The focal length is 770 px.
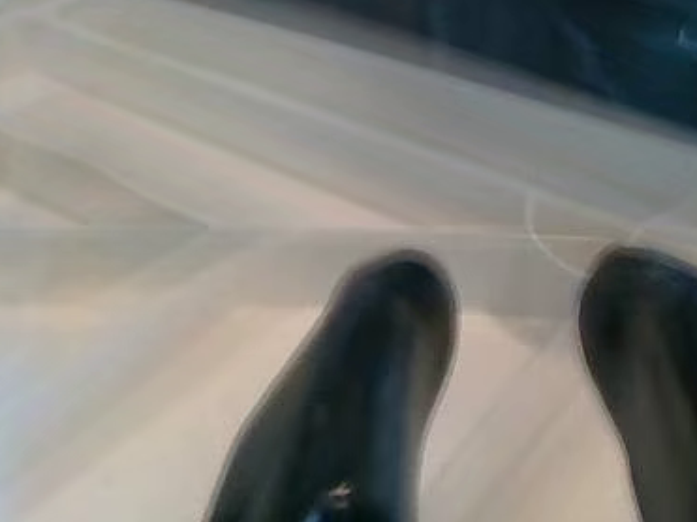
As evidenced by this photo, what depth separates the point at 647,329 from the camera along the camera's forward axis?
0.078 m

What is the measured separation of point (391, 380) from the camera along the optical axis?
0.075 m

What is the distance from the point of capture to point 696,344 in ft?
0.227

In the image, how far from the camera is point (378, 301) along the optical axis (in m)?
0.085

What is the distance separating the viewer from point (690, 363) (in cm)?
6.9

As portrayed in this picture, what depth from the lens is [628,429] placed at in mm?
85

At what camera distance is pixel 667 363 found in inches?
2.83

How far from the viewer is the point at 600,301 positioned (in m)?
0.094

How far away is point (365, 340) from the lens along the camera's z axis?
0.078 metres
